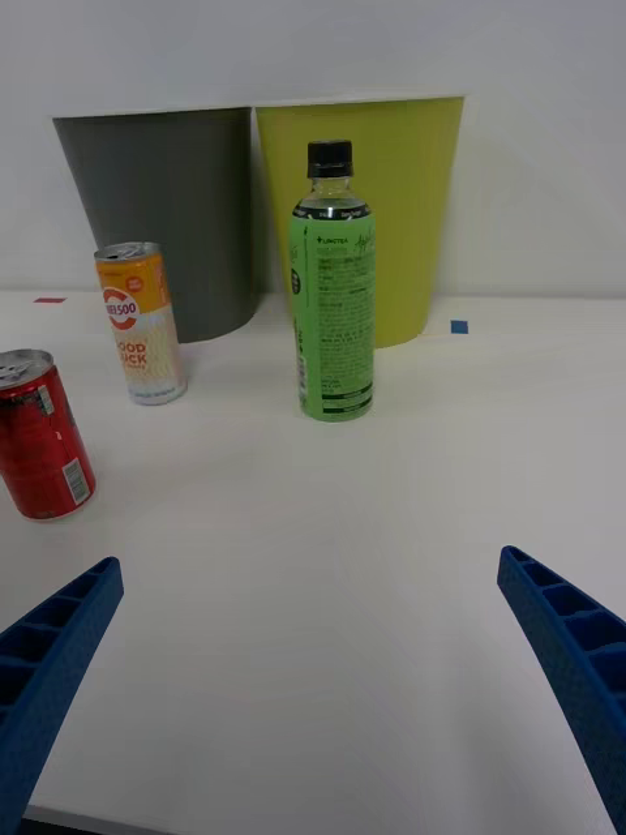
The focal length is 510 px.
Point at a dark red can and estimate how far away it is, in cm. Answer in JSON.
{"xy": [42, 435], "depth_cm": 31.0}
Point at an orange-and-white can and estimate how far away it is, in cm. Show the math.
Pixel: (140, 324)
Edge pixels: (125, 243), (157, 405)
Apparent size = √((157 - 125)² + (405 - 243)²) = 165 px
True size ≈ 14.0 cm
Depth = focal length · true size / apparent size = 510 · 14.0 / 165 = 43.3 cm
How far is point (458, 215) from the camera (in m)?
0.622
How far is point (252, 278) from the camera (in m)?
0.626
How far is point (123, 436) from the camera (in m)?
0.426
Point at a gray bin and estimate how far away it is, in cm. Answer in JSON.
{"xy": [167, 217], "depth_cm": 49.6}
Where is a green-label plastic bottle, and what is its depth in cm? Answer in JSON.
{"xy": [333, 302], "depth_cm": 37.0}
